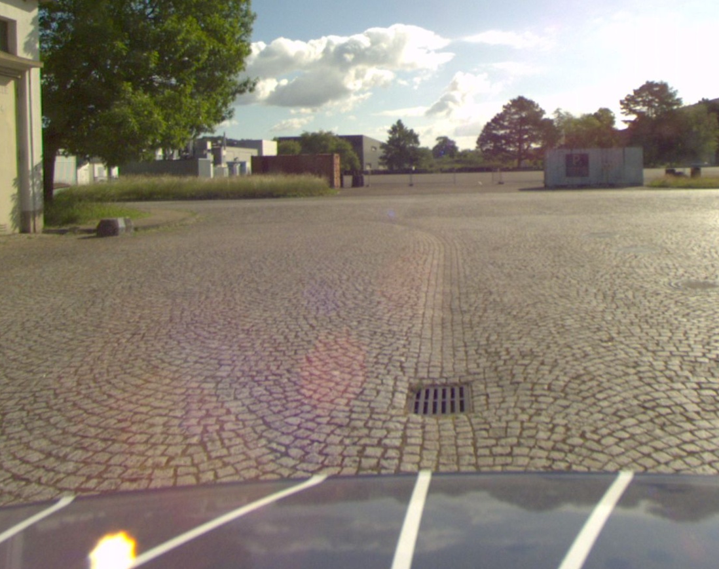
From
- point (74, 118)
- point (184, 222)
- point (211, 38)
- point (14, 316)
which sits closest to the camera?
point (14, 316)

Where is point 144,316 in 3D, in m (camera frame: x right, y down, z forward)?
(-2.34, 0.29, 7.19)

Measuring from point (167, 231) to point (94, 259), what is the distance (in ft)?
17.8

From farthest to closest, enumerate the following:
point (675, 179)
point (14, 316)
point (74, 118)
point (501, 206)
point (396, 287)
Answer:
1. point (675, 179)
2. point (501, 206)
3. point (74, 118)
4. point (396, 287)
5. point (14, 316)

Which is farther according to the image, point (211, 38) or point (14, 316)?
point (211, 38)

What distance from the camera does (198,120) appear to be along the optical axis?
21.8 meters

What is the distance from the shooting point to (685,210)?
17618 mm

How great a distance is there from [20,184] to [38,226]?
41.9 inches

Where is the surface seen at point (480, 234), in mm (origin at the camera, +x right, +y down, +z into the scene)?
(2936, -1187, 13835)

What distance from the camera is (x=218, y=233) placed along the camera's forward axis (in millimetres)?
15713

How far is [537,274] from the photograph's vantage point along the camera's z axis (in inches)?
347

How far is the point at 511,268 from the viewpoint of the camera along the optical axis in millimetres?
9503

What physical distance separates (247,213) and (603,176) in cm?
2445

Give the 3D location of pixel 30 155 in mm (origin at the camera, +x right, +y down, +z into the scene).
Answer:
(-7429, -3059, 14332)

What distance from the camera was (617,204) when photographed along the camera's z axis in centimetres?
2113

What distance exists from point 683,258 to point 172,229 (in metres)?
13.0

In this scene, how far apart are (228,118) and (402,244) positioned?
1222 cm

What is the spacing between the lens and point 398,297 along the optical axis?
778 cm

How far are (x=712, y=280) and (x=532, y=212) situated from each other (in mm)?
11703

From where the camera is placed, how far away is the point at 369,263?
10414 mm

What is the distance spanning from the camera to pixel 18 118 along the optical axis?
14.1 metres

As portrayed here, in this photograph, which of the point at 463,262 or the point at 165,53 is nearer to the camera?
the point at 463,262

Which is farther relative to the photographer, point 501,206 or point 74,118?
point 501,206
